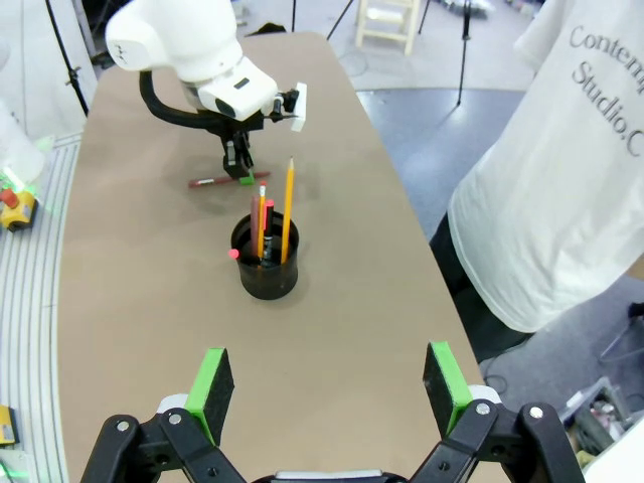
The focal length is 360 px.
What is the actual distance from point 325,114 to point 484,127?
1891mm

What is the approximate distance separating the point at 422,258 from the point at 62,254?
0.593m

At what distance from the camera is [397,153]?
77.79 inches

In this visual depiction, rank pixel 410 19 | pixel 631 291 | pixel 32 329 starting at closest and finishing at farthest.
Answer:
pixel 32 329 → pixel 631 291 → pixel 410 19

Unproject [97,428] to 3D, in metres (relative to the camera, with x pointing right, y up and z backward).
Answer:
(-0.306, -0.241, -0.390)

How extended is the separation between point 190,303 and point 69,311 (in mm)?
205

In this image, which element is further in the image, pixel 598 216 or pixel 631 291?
pixel 631 291

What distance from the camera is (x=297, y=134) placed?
2.182 feet

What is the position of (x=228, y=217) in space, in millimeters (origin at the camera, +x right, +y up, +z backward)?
(-148, 52, -566)

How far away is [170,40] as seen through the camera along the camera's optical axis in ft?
1.099

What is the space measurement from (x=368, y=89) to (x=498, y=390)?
1.939 meters

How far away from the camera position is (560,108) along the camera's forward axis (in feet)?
1.280

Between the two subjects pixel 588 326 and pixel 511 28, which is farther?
pixel 511 28

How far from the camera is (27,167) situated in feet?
2.285

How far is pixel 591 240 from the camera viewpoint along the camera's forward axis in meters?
0.409

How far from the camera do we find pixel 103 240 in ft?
1.732

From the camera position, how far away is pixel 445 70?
8.116ft

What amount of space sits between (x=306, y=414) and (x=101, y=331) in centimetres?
31.5

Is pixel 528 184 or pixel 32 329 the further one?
pixel 32 329

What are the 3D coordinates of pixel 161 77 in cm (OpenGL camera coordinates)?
(-38.0, 40.6, -74.1)

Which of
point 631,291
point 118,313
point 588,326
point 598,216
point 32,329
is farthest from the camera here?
point 631,291

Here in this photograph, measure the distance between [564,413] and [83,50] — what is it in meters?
3.118

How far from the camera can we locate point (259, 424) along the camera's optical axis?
421 millimetres
